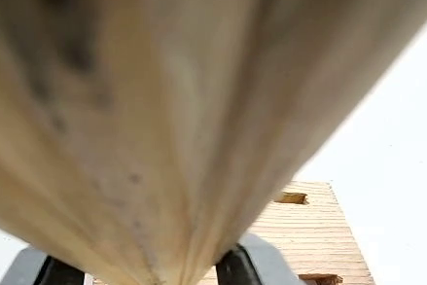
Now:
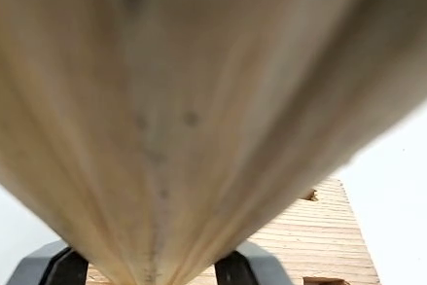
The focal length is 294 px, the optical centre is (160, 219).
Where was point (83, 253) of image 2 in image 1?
on the gripper
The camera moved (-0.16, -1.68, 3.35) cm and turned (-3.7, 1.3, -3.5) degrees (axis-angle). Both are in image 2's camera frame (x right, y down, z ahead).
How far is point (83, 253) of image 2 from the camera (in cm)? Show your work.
In image 1: it moves with the camera, so can't triangulate
Estimated depth ≈ 7.4 cm
